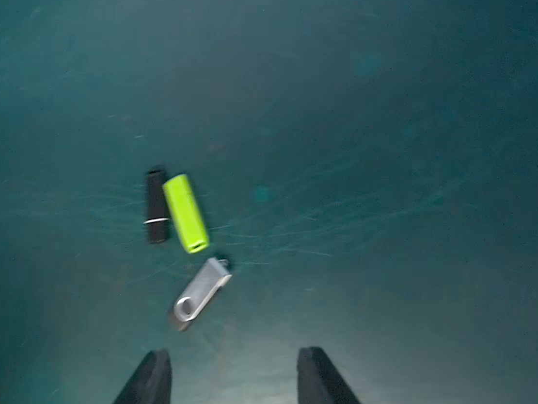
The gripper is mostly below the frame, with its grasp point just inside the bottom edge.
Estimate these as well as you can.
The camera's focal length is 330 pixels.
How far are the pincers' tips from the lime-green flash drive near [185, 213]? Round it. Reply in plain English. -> Right now, the lime-green flash drive near [185, 213] is 18 cm from the gripper tips.
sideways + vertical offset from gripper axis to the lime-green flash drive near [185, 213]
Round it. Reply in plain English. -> Aligning the claw with the lime-green flash drive near [185, 213] in gripper coordinates takes 3 cm left and 5 cm down.
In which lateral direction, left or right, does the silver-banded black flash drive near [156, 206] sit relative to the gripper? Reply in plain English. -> The silver-banded black flash drive near [156, 206] lies to the gripper's left.
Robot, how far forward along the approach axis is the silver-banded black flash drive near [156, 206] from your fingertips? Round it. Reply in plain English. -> The remaining forward travel before the fingers are even with the silver-banded black flash drive near [156, 206] is 18 cm.
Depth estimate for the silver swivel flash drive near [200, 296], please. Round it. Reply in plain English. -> The camera depth at the silver swivel flash drive near [200, 296] is 25 cm.
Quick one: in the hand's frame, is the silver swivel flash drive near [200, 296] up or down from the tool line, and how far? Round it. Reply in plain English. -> In the gripper's frame, the vertical correction needed to align with the silver swivel flash drive near [200, 296] is 9 cm down.
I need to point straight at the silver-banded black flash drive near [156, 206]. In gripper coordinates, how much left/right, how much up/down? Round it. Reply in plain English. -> In the tool frame, pointing the fingers straight at the silver-banded black flash drive near [156, 206] calls for a shift of 6 cm left and 5 cm down.
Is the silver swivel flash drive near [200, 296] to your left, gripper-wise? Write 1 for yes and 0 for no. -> 1
